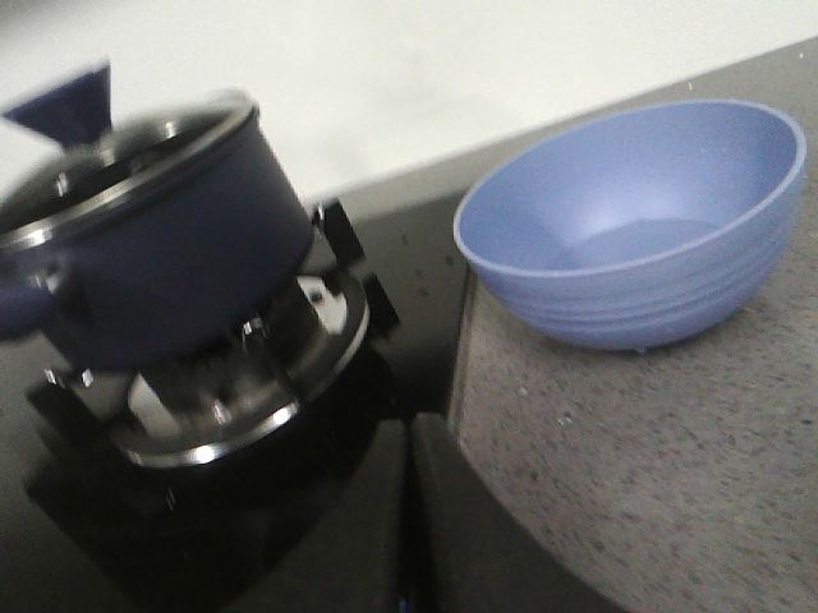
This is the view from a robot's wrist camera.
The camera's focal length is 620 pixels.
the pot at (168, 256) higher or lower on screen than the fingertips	higher
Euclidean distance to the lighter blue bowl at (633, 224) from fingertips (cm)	26.7
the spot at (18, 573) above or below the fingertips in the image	below
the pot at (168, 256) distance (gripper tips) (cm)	21.6
